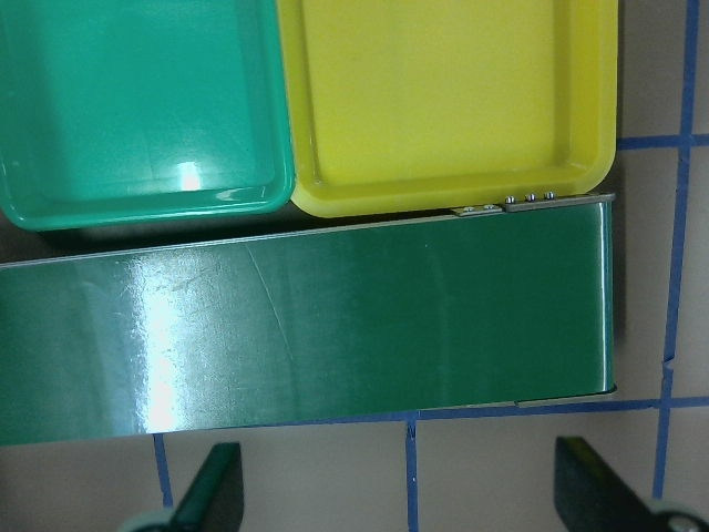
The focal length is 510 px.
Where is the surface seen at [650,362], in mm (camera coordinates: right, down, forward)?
(267, 92, 470)

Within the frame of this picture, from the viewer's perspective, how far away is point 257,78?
1.371ft

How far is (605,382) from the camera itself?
15.87 inches

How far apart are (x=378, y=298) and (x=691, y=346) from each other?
302mm

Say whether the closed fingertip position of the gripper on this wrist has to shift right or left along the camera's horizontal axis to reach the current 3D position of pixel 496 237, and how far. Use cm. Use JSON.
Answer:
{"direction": "right", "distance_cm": 9.1}

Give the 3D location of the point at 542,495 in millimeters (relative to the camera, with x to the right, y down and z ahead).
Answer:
(177, 229, 500)

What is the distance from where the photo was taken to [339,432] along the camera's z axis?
1.602 feet

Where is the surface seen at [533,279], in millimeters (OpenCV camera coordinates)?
(131, 13, 389)

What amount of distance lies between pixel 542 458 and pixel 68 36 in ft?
1.842

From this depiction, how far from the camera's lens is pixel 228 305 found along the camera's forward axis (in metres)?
0.396

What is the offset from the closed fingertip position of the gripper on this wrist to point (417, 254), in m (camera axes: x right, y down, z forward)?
(0.031, -0.066, 0.226)

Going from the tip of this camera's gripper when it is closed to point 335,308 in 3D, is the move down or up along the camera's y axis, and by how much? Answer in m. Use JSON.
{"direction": "up", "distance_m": 0.024}

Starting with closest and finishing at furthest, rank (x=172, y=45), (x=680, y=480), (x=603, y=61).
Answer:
1. (x=603, y=61)
2. (x=172, y=45)
3. (x=680, y=480)

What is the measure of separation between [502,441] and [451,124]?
0.298 metres

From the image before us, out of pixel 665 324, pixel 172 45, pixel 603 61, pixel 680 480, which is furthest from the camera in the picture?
pixel 680 480

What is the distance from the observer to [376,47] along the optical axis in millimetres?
416

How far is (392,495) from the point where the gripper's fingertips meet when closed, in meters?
0.383

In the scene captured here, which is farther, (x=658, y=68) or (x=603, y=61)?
(x=658, y=68)

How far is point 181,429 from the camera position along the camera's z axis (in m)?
0.417

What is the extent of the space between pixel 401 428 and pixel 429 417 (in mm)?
28

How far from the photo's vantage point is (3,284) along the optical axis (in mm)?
392

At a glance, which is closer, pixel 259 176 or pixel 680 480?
pixel 259 176

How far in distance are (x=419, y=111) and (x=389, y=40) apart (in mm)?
61

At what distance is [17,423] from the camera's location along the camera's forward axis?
41.6 cm

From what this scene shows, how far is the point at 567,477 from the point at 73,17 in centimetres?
47.3

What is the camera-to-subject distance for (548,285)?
390mm

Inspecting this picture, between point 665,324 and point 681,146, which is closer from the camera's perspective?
point 681,146
